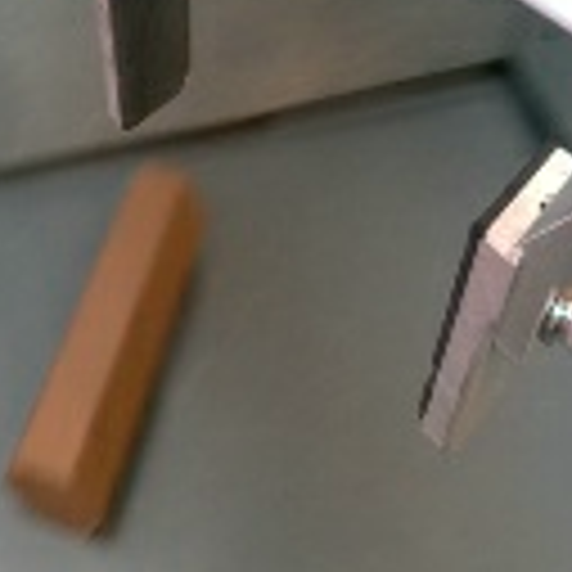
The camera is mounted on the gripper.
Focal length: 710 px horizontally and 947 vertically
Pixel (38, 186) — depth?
Approximately 0.290 meters.

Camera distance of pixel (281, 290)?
Approximately 0.273 meters.

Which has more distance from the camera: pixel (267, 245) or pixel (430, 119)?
Pixel (430, 119).

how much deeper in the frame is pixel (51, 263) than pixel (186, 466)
Approximately 0.039 meters.

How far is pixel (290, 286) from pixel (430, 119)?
Approximately 0.100 meters.

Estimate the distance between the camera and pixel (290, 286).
Approximately 0.274 meters.

